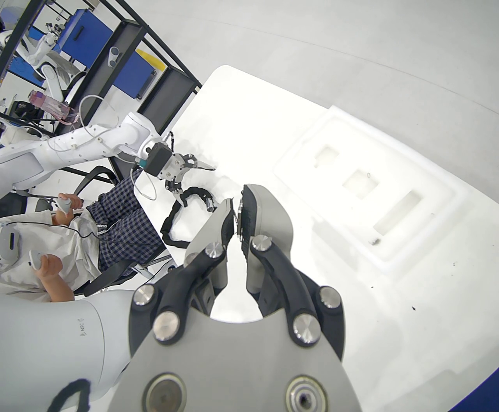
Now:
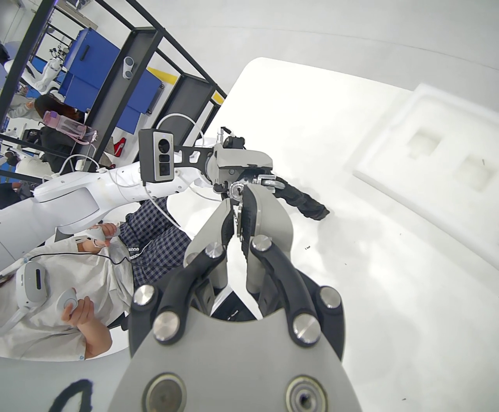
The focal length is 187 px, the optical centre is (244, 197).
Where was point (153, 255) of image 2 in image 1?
[118, 232]
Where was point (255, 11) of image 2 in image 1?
[250, 10]
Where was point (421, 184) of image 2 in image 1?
[318, 189]
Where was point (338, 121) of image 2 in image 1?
[274, 131]
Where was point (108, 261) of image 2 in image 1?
[77, 234]
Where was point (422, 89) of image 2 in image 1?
[333, 110]
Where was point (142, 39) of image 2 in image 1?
[130, 30]
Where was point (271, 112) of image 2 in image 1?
[226, 116]
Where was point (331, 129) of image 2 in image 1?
[268, 137]
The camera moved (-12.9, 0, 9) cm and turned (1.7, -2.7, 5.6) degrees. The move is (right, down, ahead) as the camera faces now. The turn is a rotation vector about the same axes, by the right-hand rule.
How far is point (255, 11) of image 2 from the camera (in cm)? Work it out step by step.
In image 1: (250, 10)
Lens distortion: too large to triangulate
Depth ≈ 153.9 cm
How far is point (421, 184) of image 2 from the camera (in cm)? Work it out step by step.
In image 1: (318, 189)
Lens distortion: too large to triangulate
Depth ≈ 29.9 cm
